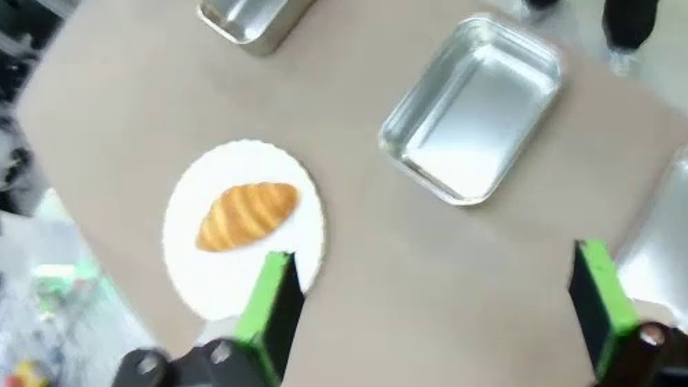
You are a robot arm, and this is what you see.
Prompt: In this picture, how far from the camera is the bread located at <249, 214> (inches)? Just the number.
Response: 20.5

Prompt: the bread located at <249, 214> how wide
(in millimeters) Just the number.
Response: 66

